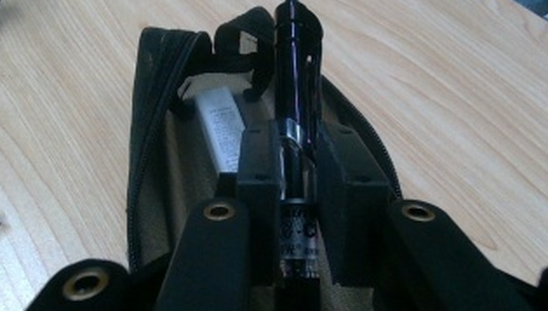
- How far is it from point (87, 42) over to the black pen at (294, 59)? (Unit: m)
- 0.174 m
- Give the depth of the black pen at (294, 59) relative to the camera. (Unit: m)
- 0.121 m
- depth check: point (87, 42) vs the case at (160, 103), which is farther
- Point (87, 42)
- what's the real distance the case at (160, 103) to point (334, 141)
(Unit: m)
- 0.080 m
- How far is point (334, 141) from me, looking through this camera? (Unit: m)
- 0.093 m
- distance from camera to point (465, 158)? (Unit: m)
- 0.223 m
